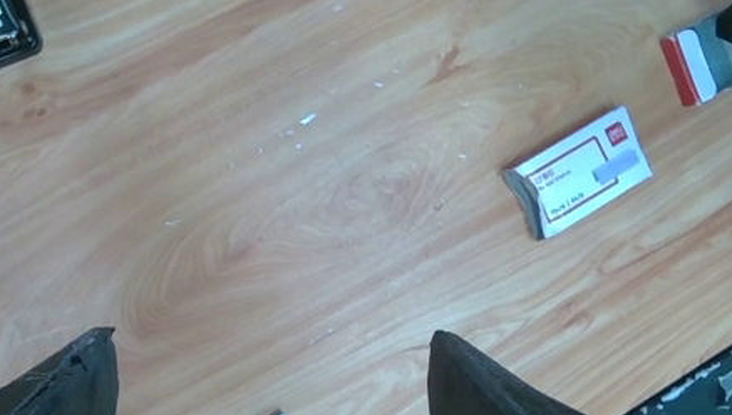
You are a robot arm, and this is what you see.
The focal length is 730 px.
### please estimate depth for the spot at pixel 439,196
Around 36.0 cm

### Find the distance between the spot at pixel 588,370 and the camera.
Around 38.3 cm

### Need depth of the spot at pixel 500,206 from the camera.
Around 37.0 cm

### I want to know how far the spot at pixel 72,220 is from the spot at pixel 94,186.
Around 1.8 cm

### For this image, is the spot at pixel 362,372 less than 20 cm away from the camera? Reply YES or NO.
NO

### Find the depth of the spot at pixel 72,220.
Around 30.7 cm

